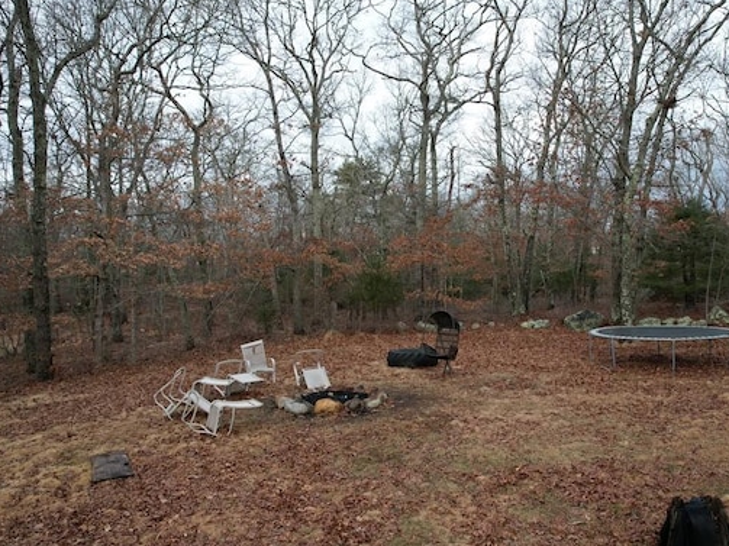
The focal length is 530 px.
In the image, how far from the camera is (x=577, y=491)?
382cm

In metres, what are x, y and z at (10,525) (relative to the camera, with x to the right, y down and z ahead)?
(-2.47, 1.77, 3.89)

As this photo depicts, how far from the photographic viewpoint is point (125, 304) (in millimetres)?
11561

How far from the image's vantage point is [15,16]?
384 inches

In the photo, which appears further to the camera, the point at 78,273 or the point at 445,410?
the point at 78,273

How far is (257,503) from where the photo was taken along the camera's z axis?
3975 millimetres

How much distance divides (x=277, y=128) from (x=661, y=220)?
10607 millimetres

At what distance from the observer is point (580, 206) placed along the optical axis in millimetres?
14110

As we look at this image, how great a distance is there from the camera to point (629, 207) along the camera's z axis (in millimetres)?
11884

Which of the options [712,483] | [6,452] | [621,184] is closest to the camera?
[712,483]

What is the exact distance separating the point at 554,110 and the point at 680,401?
11.5m

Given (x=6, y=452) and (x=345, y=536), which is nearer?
(x=345, y=536)

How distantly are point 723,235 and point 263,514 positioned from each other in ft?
49.5

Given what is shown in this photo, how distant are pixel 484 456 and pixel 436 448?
18.9 inches

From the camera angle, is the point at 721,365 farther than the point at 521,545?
Yes

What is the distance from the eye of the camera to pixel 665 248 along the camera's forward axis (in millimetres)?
14487

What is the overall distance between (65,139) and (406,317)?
30.9ft

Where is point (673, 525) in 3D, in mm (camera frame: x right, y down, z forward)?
(1695, 1386, 2793)

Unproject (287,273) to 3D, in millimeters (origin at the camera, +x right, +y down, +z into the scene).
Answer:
(-2188, 4, 15427)

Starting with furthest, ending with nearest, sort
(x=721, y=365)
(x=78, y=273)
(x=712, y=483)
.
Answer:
1. (x=78, y=273)
2. (x=721, y=365)
3. (x=712, y=483)

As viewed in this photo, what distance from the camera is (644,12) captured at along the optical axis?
1194 cm

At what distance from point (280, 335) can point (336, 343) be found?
244 cm

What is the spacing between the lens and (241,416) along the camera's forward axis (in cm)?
633
